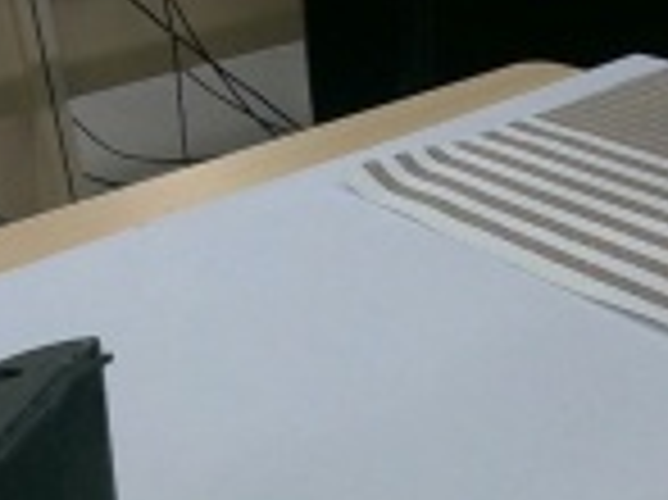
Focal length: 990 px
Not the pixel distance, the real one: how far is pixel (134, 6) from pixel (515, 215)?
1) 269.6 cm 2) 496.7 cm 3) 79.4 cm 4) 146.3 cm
4

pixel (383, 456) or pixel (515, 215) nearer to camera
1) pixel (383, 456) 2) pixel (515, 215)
1

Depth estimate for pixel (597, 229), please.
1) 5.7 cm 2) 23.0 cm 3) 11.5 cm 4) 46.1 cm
4

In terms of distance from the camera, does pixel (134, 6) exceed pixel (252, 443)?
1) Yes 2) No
1

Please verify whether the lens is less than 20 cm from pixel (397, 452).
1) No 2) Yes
1

